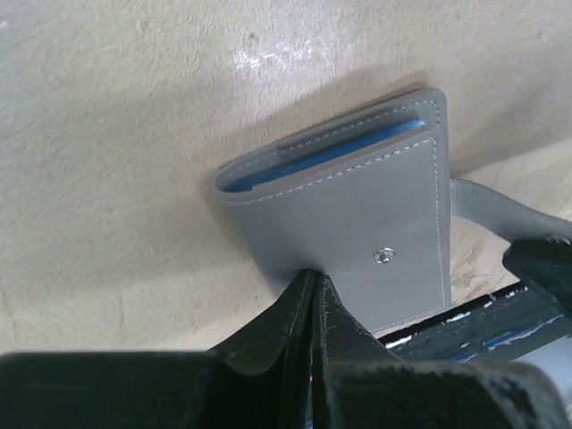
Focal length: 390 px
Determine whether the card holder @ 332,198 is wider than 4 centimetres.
yes
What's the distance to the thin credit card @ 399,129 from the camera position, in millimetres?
about 129 millimetres
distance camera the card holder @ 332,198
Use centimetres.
about 12.5 centimetres
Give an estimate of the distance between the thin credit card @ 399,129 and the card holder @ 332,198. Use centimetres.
about 3.3 centimetres
